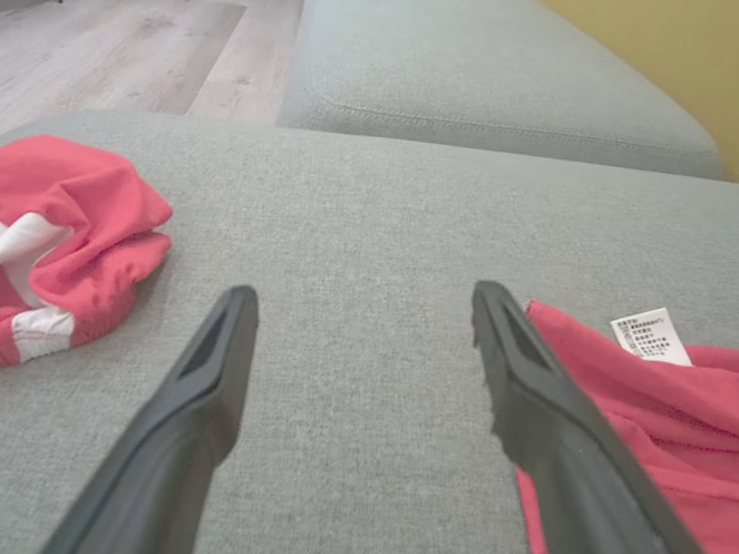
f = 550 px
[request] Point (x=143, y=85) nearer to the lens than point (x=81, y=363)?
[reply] no
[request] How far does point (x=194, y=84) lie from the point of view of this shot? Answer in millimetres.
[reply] I'd say 1465 mm.
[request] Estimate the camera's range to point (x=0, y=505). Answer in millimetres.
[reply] Maybe 181 mm.
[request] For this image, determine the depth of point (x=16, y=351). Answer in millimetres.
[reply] Looks like 217 mm.
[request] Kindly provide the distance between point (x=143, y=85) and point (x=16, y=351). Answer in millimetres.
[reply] Around 1390 mm, point to point.
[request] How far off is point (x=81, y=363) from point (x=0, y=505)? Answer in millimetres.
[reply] It comes to 61 mm.
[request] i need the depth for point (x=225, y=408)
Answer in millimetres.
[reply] Approximately 82 mm.
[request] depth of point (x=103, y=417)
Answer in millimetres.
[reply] Around 209 mm.
